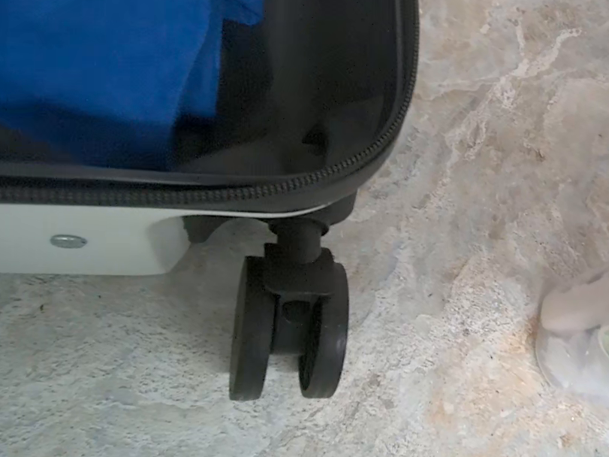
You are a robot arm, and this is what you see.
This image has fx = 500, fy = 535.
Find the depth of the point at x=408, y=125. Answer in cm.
~31.5 cm.
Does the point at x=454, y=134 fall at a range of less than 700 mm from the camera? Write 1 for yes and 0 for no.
1
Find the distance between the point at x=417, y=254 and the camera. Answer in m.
~0.289 m.
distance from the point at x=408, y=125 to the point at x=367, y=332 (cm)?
~12.5 cm.
